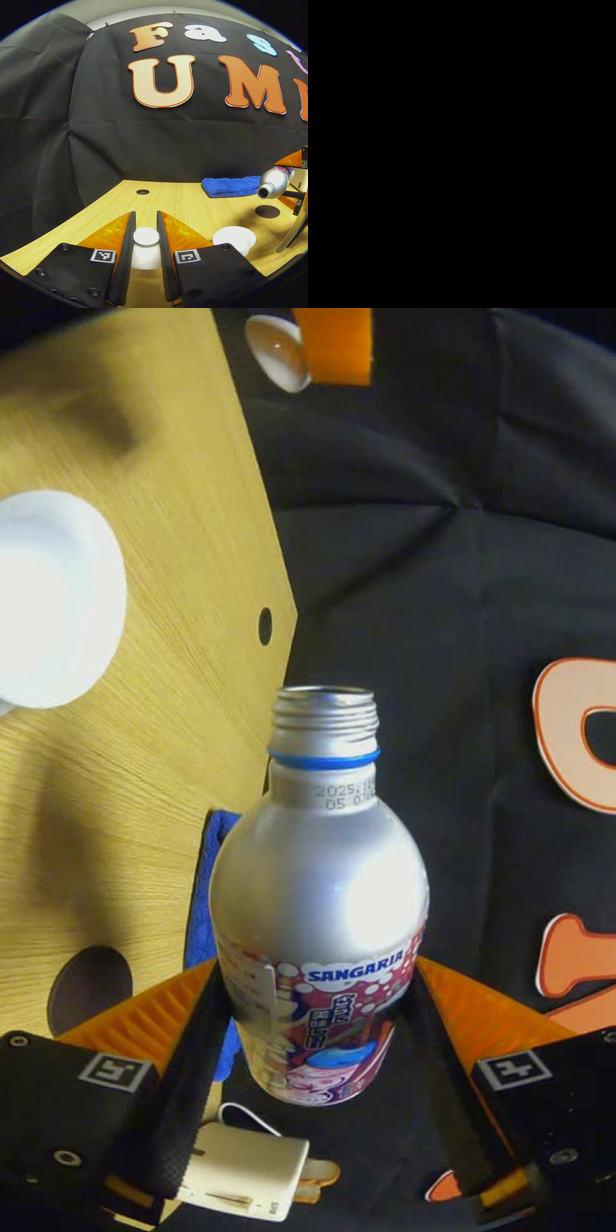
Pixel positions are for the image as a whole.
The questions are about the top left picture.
From point x=211, y=190 to the folded blue towel @ x=233, y=186 it is 11.2 centimetres.
The photo places the white teacup lid @ x=145, y=236 at a depth of 9.3 centimetres.
The vector from point x=98, y=255 to the wooden table @ x=177, y=205 has a length of 42.3 centimetres.
The camera sees the folded blue towel @ x=233, y=186 at a depth of 51.1 centimetres.
From the lens, point x=167, y=121 is about 59.1 centimetres away.
The distance from the camera to point x=201, y=214 is 36.9 centimetres.
